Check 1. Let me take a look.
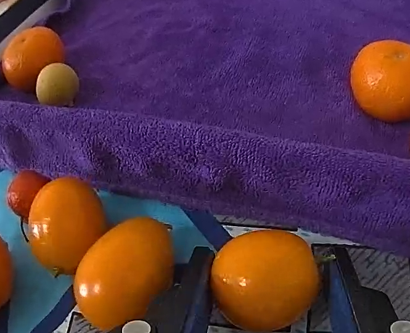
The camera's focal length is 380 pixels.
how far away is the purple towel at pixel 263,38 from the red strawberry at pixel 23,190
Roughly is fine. roughly 6 inches
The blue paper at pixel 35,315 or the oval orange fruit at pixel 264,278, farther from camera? the blue paper
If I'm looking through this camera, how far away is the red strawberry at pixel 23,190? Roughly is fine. roughly 6 inches
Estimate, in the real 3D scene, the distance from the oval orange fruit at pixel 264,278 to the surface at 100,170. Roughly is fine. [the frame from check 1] roughly 3 inches
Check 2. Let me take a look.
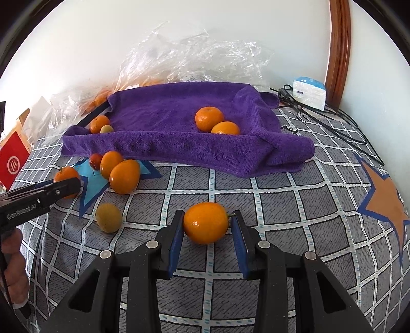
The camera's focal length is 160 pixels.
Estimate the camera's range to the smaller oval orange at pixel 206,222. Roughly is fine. roughly 4 inches
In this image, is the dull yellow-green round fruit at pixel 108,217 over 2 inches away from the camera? yes
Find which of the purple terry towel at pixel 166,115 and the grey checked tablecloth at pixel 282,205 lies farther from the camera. the purple terry towel
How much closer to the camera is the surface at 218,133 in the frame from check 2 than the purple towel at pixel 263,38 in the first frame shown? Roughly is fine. 2 inches
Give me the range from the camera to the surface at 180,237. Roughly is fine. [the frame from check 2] roughly 4 inches
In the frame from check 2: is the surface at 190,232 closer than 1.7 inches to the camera no
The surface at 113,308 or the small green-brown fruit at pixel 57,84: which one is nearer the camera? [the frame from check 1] the surface at 113,308
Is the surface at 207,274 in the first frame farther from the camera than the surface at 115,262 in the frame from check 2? yes
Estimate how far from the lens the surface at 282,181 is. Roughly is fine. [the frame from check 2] roughly 6 inches
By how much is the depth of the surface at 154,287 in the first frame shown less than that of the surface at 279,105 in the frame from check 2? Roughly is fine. 7 inches
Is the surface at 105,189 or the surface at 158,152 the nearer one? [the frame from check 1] the surface at 158,152
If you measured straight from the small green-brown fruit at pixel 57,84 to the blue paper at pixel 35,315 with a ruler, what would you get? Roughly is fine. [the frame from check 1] roughly 4 inches
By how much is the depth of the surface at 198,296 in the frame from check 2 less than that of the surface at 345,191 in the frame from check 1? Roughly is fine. 1 inch
